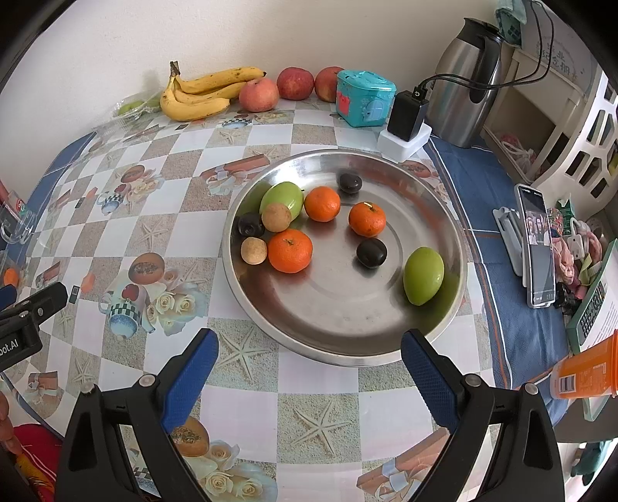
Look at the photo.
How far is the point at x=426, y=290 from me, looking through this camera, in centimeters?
18.9 cm
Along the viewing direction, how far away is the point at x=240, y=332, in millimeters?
194 mm
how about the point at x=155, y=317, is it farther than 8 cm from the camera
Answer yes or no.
yes
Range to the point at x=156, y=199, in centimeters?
26.3 cm
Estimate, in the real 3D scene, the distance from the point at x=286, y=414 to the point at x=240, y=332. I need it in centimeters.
8.1 cm
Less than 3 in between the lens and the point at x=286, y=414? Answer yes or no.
no
